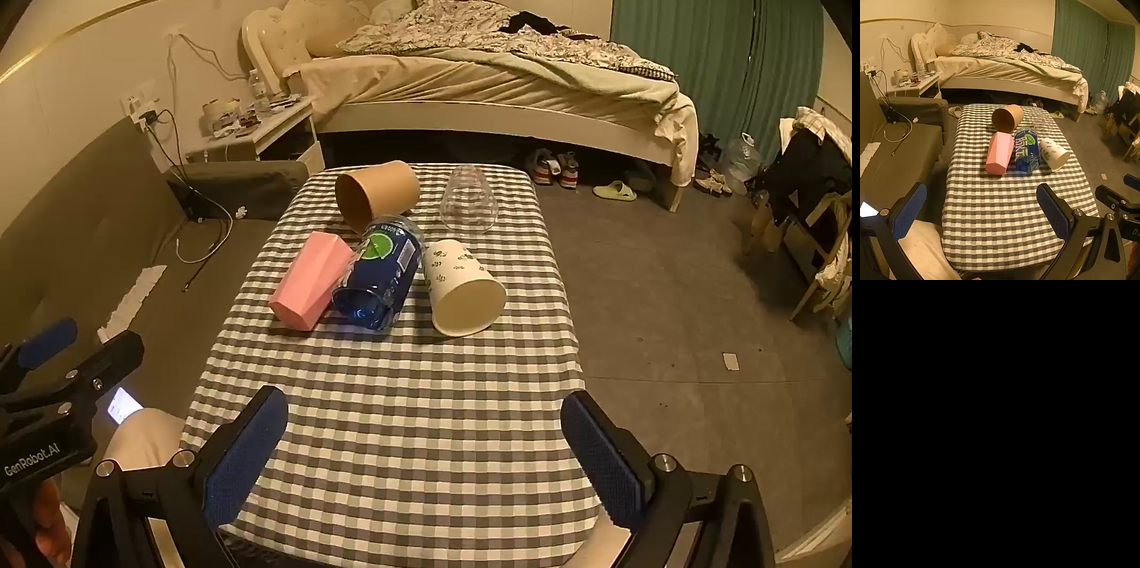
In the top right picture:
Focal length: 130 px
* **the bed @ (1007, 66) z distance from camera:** 120 centimetres.
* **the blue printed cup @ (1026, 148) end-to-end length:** 11 centimetres.
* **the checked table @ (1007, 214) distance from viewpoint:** 25 centimetres.
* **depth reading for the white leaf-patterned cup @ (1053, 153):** 31 centimetres.
